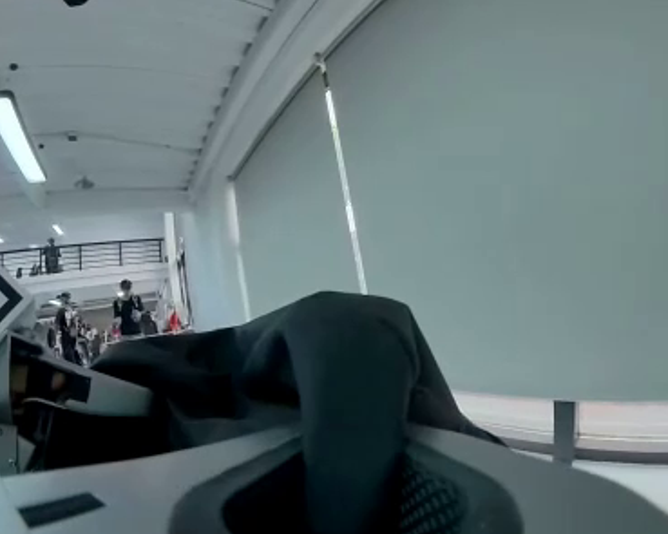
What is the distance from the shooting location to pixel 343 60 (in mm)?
1337

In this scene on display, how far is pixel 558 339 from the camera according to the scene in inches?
25.37

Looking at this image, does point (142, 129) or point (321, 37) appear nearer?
point (321, 37)

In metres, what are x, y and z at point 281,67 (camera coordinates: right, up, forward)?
(-0.354, 1.274, 1.538)

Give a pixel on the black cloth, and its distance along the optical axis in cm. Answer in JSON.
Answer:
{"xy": [334, 404], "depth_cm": 8.5}

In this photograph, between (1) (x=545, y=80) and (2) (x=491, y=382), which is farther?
(2) (x=491, y=382)

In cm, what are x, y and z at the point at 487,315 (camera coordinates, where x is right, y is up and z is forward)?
(51.9, -16.5, 83.2)

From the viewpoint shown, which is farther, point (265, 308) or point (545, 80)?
point (265, 308)

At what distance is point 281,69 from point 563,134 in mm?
1641

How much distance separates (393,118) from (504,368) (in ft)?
3.593

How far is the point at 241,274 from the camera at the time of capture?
8.786 ft

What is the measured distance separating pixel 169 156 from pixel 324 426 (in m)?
3.313

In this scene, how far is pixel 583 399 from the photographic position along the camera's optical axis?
1.858 feet

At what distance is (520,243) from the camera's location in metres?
0.736

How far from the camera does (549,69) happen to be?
59.1 cm

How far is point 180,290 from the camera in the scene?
6179 mm

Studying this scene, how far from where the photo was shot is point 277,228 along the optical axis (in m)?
1.997

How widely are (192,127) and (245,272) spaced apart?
1.465 meters
